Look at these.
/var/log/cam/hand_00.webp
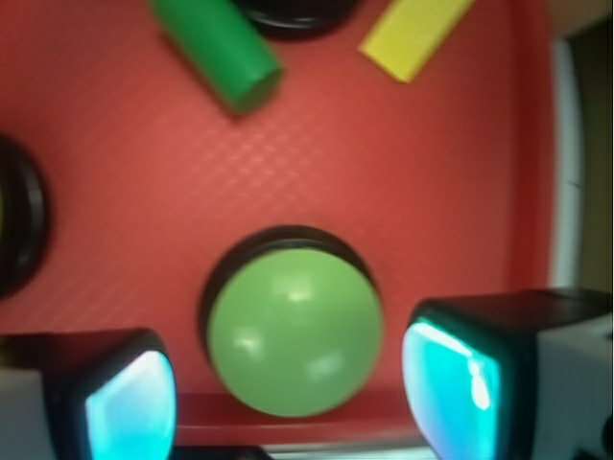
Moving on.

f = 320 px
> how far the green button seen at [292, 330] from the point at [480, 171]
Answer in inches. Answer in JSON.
{"answer_in": 5.5}
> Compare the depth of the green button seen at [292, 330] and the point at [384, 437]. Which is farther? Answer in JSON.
{"answer": "point at [384, 437]"}
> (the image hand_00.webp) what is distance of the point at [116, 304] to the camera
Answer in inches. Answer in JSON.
{"answer_in": 5.9}
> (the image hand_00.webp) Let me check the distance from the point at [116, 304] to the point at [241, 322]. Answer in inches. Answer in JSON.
{"answer_in": 2.7}
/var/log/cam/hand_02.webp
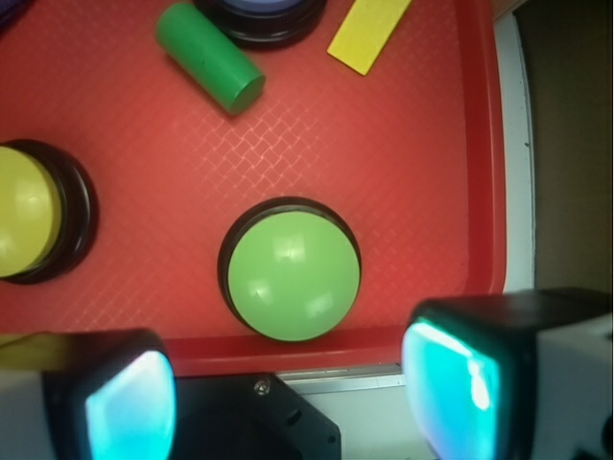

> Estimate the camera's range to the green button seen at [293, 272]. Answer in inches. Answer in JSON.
{"answer_in": 6.7}
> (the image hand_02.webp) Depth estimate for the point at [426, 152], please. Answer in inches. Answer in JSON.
{"answer_in": 8.4}
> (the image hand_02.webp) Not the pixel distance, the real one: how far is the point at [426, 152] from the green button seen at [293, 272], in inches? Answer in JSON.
{"answer_in": 4.9}
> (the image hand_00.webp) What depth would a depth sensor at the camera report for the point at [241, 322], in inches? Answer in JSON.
{"answer_in": 5.0}
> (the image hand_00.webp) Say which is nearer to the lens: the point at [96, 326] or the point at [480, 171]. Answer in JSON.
{"answer": "point at [96, 326]"}
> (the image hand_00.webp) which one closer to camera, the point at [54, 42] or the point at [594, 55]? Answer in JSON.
{"answer": "point at [54, 42]"}
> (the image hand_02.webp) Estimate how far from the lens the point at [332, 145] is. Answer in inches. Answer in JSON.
{"answer_in": 8.1}
